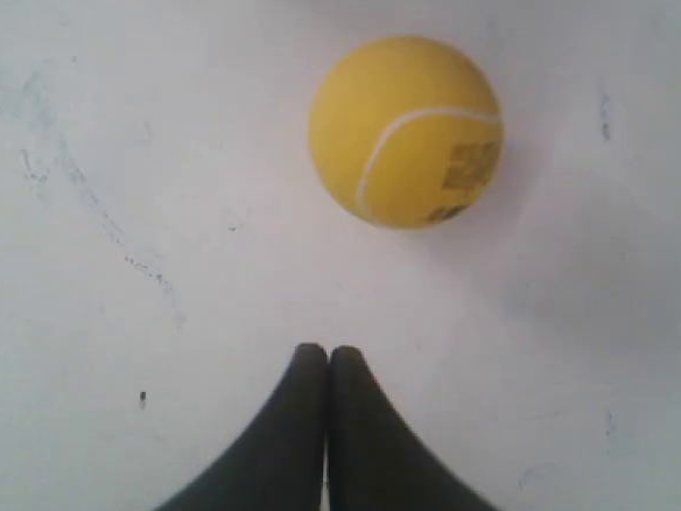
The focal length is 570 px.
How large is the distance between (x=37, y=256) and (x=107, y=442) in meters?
0.069

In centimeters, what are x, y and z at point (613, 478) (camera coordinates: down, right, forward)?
(8.1, 10.0, 21.7)

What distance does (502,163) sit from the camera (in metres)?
0.212

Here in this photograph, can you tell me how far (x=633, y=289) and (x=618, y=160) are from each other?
0.048 metres

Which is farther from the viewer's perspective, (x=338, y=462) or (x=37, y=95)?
(x=37, y=95)

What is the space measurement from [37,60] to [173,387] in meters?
0.124

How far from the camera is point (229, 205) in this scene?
0.669 ft

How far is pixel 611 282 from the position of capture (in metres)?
0.216

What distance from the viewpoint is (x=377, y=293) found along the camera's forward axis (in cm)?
20.9

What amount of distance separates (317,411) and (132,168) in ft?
0.466

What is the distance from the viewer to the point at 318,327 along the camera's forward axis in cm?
20.7

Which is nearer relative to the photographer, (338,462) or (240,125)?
(338,462)

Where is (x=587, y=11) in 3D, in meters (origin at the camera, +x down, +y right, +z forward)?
(-0.091, 0.091, 0.214)

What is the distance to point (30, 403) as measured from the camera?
0.199 metres

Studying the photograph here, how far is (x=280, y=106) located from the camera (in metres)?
0.205

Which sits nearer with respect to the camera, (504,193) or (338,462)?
(338,462)

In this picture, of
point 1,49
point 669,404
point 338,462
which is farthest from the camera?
point 669,404

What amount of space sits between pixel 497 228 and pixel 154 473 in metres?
0.150

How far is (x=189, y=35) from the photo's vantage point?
0.664 ft

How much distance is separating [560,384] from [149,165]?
16.8 cm

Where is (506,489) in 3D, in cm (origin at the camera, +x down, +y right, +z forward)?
(8.4, 6.0, 21.4)

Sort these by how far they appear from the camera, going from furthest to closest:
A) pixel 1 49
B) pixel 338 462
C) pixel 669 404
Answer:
pixel 669 404
pixel 1 49
pixel 338 462

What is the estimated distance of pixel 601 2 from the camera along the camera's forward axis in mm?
214
